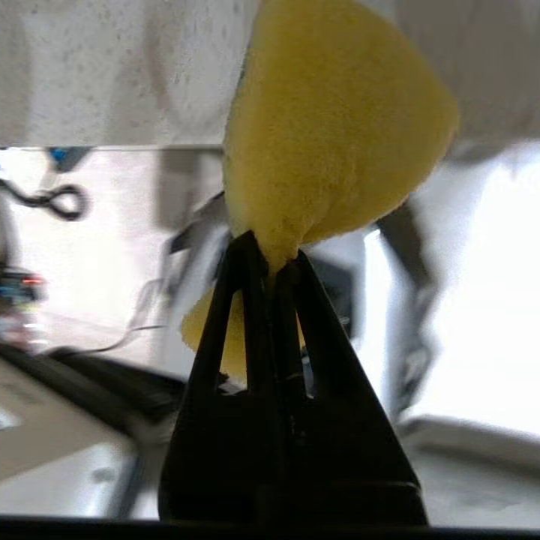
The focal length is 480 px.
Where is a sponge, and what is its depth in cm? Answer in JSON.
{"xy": [342, 122], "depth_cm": 10.9}
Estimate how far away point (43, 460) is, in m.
0.336
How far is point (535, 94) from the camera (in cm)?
15.4
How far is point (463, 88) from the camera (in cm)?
16.3
